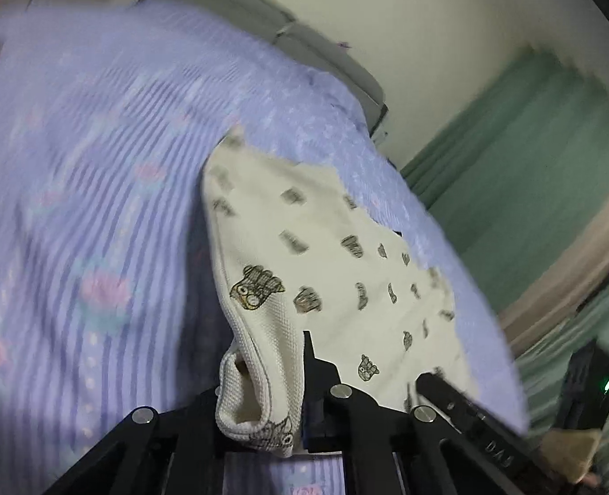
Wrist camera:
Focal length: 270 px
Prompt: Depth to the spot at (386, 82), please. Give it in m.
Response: It's roughly 1.829 metres from the lens.

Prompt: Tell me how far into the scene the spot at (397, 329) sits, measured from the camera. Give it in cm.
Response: Roughly 22.2 centimetres.

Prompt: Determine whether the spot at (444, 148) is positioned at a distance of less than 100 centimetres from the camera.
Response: No

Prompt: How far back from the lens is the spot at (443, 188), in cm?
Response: Depth: 185.6 centimetres.

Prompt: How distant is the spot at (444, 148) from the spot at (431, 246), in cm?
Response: My estimate is 185.5 centimetres.

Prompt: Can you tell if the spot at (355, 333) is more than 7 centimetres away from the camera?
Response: Yes

